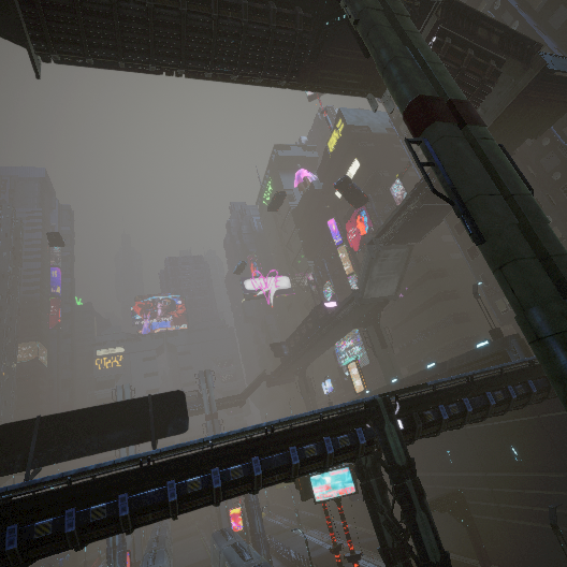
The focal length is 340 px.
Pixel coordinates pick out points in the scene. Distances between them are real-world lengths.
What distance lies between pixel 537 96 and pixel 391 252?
17.9 meters

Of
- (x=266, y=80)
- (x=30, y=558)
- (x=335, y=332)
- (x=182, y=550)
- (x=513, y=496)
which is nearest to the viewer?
(x=30, y=558)

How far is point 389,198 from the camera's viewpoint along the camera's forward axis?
4915 centimetres

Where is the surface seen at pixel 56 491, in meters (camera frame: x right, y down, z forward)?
(-6.27, 5.76, 9.22)

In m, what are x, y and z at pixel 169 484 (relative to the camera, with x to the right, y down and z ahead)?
(-3.45, 6.09, 10.12)

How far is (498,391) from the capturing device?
15320mm

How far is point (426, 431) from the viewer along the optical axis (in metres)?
13.7

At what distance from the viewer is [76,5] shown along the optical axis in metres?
13.2

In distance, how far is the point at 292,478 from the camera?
1164 centimetres

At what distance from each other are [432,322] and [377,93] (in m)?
29.2

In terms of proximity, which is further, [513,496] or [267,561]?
[267,561]

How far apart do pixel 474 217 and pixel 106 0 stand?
15466 millimetres

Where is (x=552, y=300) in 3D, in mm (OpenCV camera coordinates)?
(5814, 379, 7495)

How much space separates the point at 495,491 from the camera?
23327mm

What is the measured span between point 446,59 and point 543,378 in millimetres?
17106

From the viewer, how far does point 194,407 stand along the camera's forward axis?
201 feet

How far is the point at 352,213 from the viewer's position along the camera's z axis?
55.1 metres

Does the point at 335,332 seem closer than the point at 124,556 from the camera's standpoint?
No

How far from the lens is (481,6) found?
3220 cm

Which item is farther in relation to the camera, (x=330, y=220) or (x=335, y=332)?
(x=330, y=220)

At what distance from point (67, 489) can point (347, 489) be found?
49.1ft

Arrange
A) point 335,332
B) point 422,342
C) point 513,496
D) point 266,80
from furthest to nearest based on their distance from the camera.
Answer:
point 335,332 → point 422,342 → point 513,496 → point 266,80

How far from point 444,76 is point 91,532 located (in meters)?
17.1
